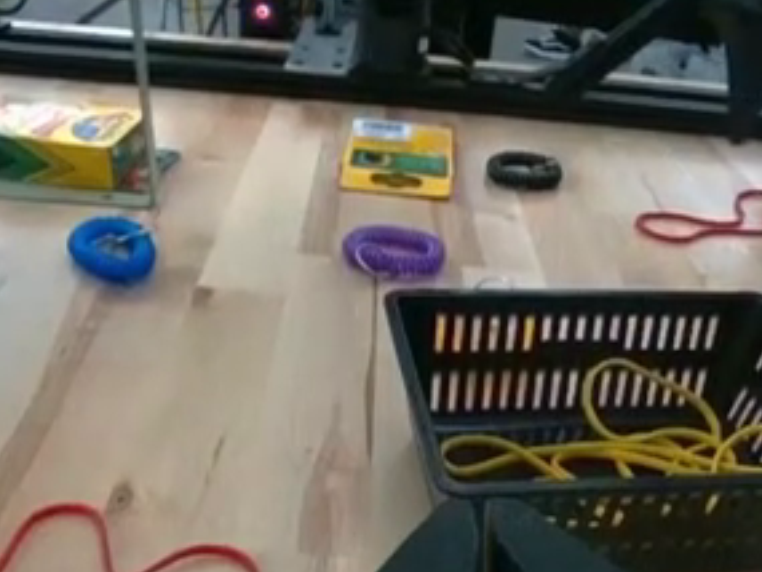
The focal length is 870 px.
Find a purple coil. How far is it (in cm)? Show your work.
Pixel: (391, 252)
Edge pixels: (343, 251), (445, 251)
Size in pixels = 445 - 343 = 102 px
True size ≈ 5.5 cm
Depth = focal length * true size / size in pixels = 870 * 5.5 / 102 = 46.9 cm
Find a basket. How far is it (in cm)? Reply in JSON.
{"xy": [498, 348], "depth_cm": 33.5}
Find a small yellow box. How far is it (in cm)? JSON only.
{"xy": [41, 143], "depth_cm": 50.3}
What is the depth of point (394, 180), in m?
0.559
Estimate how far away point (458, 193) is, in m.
0.560
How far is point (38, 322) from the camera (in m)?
0.387
